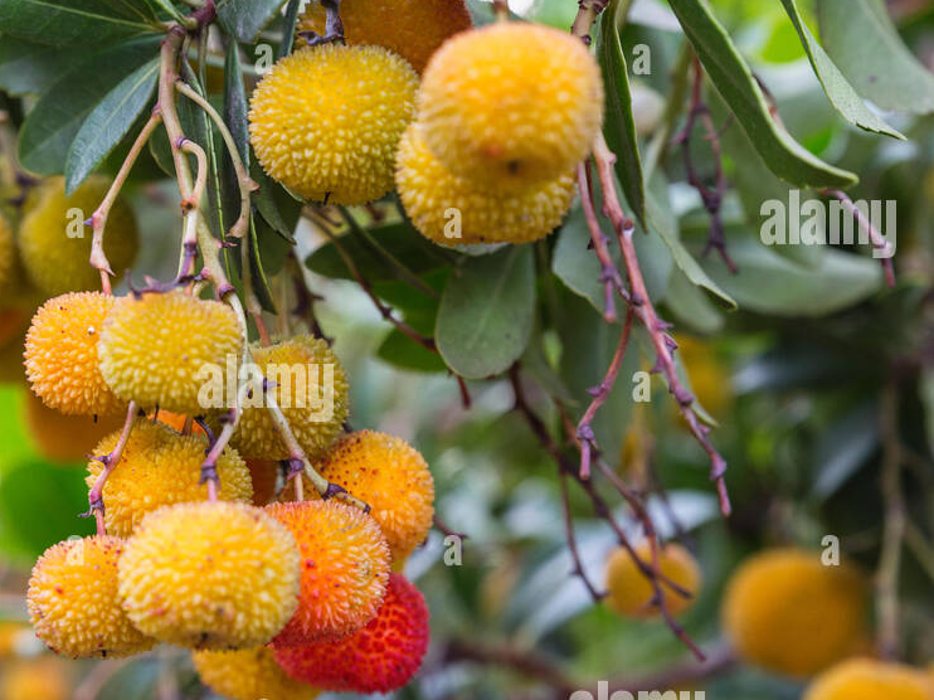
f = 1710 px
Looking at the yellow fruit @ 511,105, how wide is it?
0.019 metres.

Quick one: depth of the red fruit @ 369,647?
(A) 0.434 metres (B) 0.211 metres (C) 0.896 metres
(B) 0.211 metres

